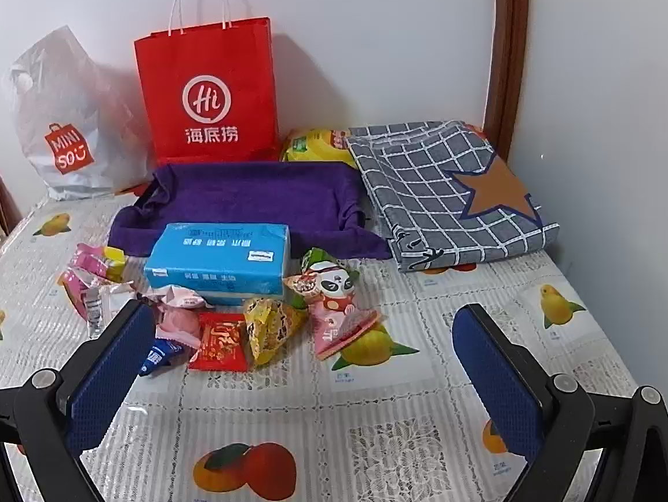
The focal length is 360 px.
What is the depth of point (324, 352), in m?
0.327
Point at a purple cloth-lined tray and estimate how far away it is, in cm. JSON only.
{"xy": [307, 196], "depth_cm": 57.3}
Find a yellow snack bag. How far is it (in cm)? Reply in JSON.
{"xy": [272, 321], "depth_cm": 31.5}
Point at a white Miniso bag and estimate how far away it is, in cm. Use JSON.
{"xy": [81, 138], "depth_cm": 53.8}
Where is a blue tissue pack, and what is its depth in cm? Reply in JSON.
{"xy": [230, 264], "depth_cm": 36.2}
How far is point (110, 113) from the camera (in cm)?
55.5
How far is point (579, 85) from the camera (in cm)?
43.4
